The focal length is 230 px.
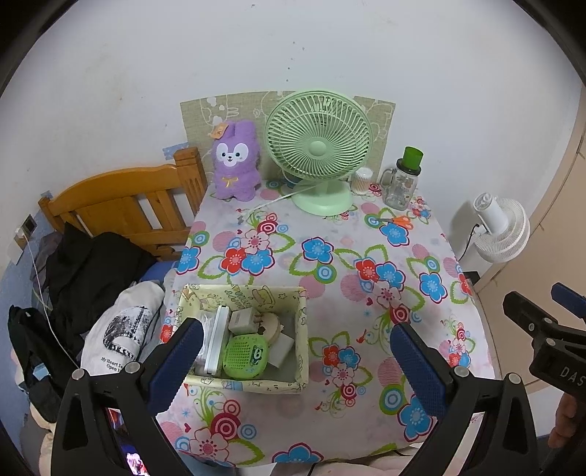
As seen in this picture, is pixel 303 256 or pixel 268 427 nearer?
pixel 268 427

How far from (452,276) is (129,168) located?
102.0 centimetres

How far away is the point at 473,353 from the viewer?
34.4cm

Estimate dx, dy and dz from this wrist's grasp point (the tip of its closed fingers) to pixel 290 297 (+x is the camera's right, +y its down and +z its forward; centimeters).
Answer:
(-0.8, 3.1, 22.5)

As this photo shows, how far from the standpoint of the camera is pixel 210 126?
1.745ft

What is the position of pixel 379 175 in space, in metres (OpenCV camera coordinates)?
(0.283, -0.269, 0.688)

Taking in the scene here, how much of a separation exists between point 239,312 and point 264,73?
562 millimetres

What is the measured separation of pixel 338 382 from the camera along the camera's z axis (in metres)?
0.337

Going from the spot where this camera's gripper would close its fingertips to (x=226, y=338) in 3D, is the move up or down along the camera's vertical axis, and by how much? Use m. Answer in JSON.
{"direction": "down", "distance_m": 0.106}

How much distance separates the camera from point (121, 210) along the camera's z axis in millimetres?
678

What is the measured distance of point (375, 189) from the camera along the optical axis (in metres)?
0.675

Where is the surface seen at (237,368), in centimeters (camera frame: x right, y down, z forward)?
(-9.1, 17.7, 31.2)

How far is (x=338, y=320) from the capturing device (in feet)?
1.344

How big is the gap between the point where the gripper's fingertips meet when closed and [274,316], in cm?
25.3

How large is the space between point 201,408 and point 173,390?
325mm

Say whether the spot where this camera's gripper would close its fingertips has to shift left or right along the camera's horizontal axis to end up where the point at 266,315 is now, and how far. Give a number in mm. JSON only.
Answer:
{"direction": "left", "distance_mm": 51}

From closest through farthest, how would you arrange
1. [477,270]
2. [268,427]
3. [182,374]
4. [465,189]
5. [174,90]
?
[182,374]
[268,427]
[174,90]
[465,189]
[477,270]

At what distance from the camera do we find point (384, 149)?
0.609m

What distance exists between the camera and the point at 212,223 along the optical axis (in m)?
0.565

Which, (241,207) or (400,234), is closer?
(400,234)

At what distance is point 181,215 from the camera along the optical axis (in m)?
0.768

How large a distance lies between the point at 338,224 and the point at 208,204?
1.233 ft

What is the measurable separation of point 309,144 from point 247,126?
0.238 metres

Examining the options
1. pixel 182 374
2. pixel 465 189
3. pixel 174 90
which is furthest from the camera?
pixel 465 189

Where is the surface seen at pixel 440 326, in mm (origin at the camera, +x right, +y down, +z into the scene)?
(312, 152, 392)

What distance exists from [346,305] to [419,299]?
17.3 centimetres

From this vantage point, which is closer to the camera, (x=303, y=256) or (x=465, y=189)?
(x=303, y=256)
